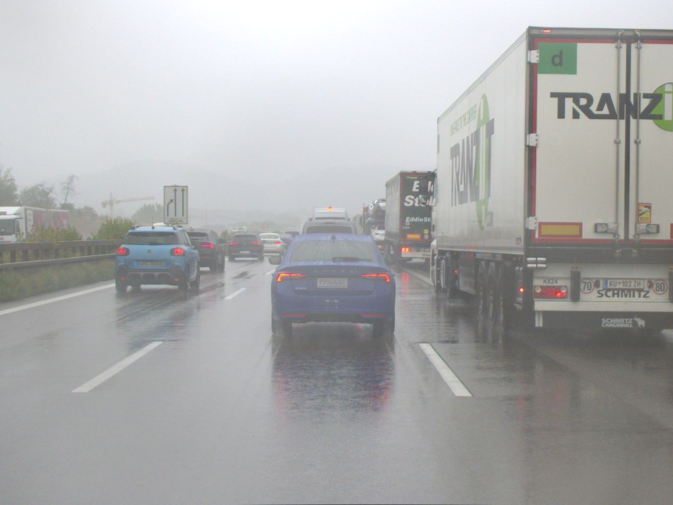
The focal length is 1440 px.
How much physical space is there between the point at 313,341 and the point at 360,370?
2.37ft

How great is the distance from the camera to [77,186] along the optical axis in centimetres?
7518

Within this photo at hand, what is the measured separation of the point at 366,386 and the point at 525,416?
2408 millimetres

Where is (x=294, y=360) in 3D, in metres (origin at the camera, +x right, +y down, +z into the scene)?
(-0.56, 1.44, 19.38)

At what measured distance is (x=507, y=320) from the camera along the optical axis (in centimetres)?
1811

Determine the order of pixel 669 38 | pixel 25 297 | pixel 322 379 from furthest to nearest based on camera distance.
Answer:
1. pixel 25 297
2. pixel 322 379
3. pixel 669 38

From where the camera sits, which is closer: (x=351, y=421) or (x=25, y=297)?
(x=351, y=421)

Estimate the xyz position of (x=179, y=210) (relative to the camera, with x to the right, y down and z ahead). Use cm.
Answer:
(-823, -220, 7586)

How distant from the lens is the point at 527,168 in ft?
59.2

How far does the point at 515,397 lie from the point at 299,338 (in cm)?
319

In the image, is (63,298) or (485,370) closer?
(485,370)

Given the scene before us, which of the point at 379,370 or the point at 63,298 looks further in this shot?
the point at 63,298

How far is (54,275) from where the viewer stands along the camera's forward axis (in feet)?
111

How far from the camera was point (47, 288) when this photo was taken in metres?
32.9

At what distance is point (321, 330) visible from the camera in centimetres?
1926

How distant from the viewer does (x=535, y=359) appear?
18.0 meters

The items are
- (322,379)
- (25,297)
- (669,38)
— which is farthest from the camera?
(25,297)

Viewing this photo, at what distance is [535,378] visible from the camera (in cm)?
1797

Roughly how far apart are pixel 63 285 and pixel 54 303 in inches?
223

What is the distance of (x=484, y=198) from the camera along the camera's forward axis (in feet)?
59.1

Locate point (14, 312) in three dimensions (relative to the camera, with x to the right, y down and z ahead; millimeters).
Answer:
(-5724, 1066, 25757)

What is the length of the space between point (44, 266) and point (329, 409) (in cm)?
1668

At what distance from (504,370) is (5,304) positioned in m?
13.7
